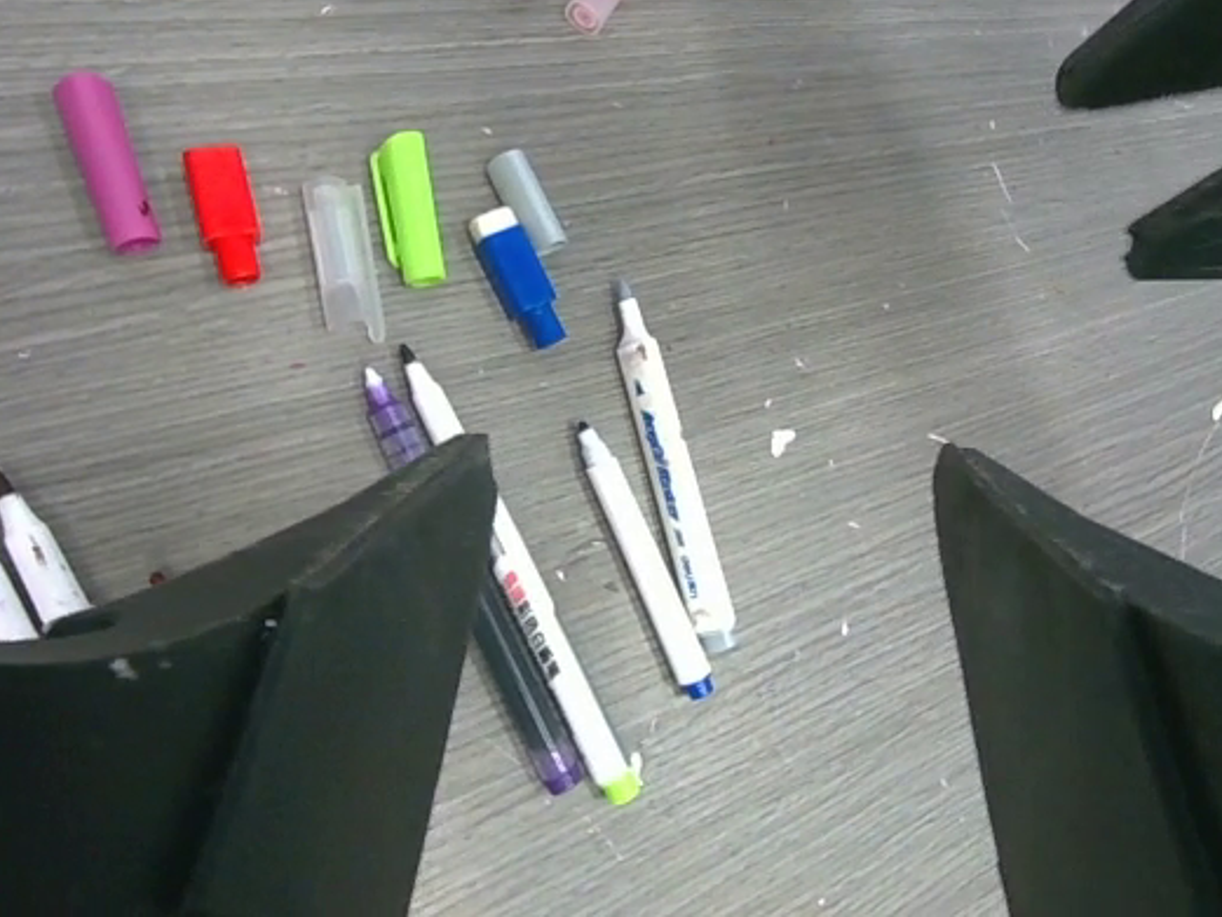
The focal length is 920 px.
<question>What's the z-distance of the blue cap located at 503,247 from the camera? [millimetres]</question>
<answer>254 millimetres</answer>
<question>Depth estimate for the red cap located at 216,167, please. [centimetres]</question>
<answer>22.4 centimetres</answer>
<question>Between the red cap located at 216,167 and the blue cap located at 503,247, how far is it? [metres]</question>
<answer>0.072 metres</answer>
